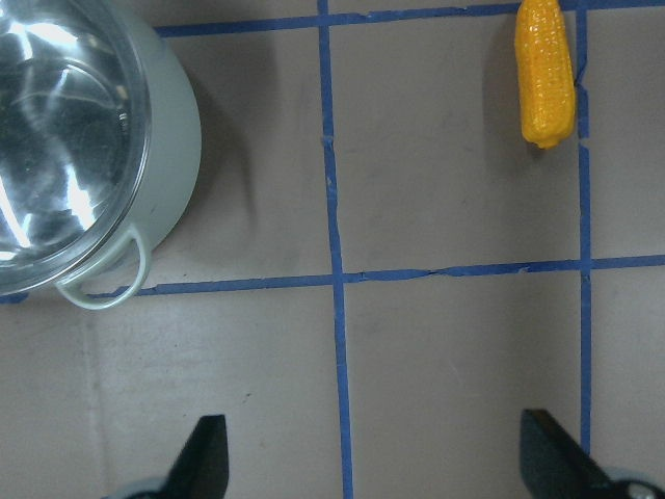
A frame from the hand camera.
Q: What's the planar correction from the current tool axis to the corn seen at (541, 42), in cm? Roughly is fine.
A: right 16, then up 21
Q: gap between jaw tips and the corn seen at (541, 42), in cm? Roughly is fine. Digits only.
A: 37
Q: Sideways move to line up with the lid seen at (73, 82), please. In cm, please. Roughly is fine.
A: left 23
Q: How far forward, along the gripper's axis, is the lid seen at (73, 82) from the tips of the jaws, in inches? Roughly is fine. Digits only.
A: 10
